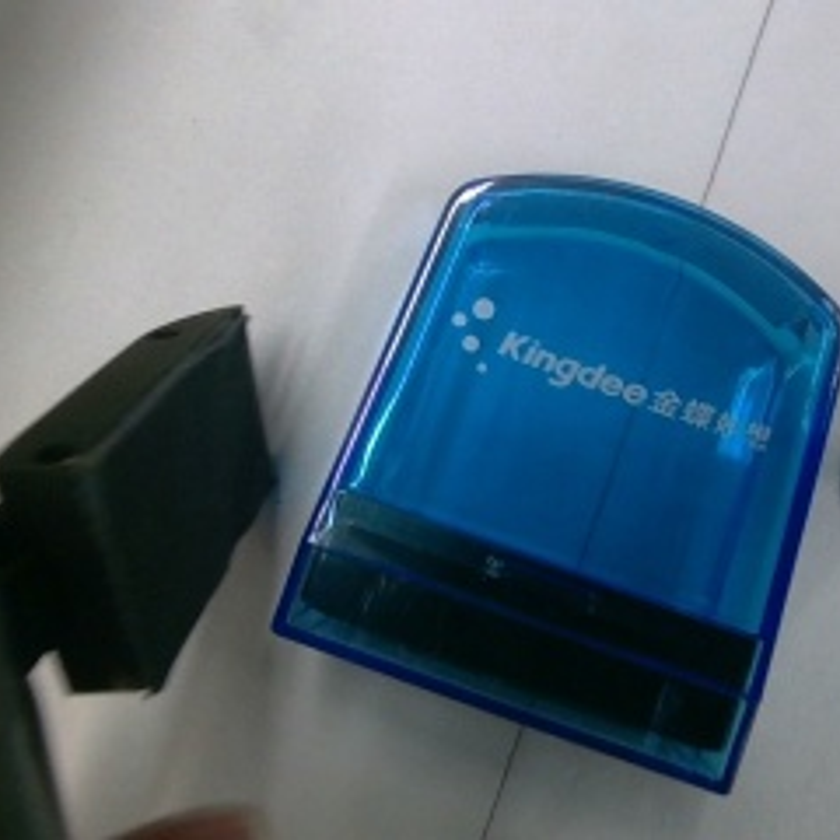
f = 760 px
In this image, the depth of the blue box is roughly 3.2 inches.
